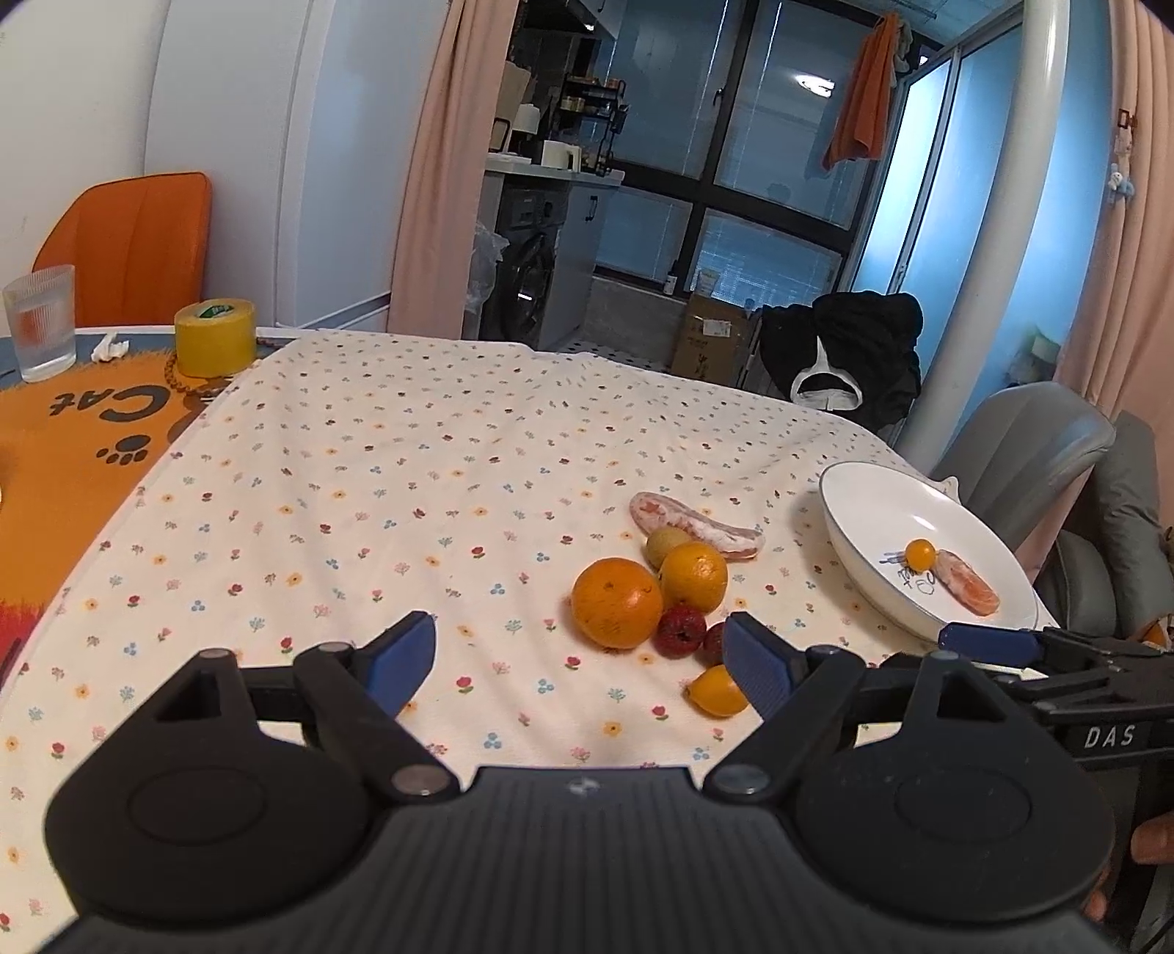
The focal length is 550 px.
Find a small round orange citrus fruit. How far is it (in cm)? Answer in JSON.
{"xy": [617, 604], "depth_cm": 24.1}
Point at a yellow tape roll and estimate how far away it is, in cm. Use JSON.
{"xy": [213, 332], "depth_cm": 36.9}
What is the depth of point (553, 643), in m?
0.250
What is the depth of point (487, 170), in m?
1.347
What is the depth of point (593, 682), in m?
0.235
